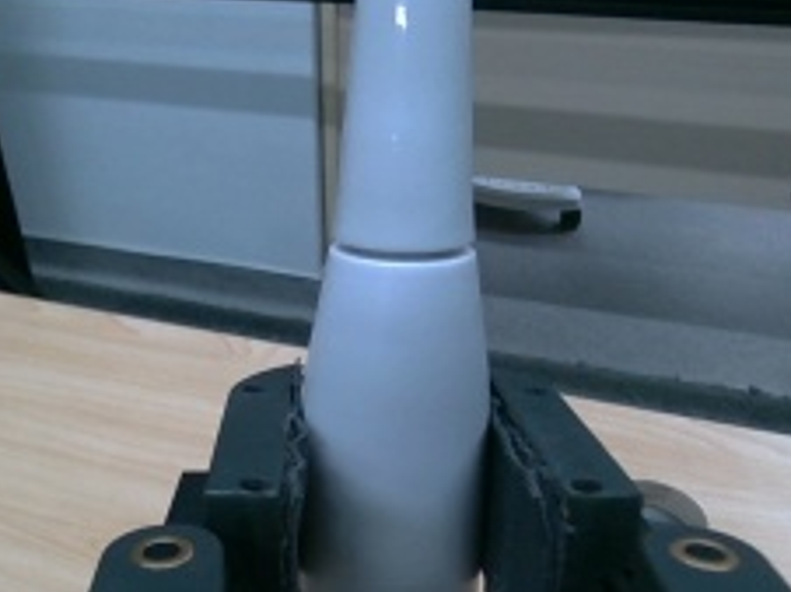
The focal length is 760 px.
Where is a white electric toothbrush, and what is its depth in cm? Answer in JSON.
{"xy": [393, 471], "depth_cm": 8.6}
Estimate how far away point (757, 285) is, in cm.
155.1
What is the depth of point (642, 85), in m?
1.142
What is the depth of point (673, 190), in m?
1.219
